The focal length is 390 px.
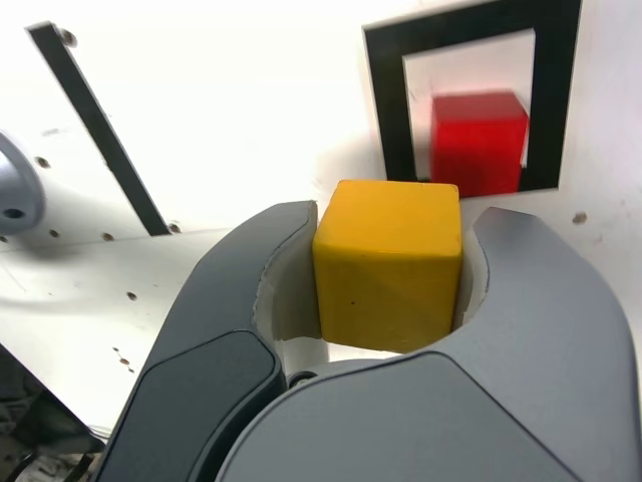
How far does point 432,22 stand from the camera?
189 millimetres

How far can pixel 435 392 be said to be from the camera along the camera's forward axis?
0.056m

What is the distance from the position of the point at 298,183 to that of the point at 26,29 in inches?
7.13

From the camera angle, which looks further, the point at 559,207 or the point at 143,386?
the point at 559,207

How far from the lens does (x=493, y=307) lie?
6.9cm

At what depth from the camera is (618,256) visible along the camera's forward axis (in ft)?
0.803

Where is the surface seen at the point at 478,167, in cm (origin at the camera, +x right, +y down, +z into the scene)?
(7.7, -3.5, 18.6)

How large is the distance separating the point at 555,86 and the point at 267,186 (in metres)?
0.172

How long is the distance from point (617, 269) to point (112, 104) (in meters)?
0.340

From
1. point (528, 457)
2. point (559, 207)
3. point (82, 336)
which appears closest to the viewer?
point (528, 457)

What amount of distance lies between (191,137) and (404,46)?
0.139m

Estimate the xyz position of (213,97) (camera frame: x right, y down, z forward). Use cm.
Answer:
(-6.2, -8.5, 23.1)

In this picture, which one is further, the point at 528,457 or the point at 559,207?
the point at 559,207

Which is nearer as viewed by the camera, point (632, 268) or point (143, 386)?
point (143, 386)

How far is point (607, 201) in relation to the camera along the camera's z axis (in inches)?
8.89

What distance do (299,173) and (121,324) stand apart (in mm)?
262

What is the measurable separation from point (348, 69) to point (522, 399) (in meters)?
0.192

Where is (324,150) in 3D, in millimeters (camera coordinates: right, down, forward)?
(4, -56, 239)

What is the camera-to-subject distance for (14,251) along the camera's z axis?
1.146 feet

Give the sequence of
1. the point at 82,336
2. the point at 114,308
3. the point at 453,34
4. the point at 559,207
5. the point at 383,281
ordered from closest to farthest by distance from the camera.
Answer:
1. the point at 383,281
2. the point at 453,34
3. the point at 559,207
4. the point at 114,308
5. the point at 82,336

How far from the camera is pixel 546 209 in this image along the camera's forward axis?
0.235 metres

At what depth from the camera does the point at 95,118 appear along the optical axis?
0.833 feet

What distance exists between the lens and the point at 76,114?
0.834ft
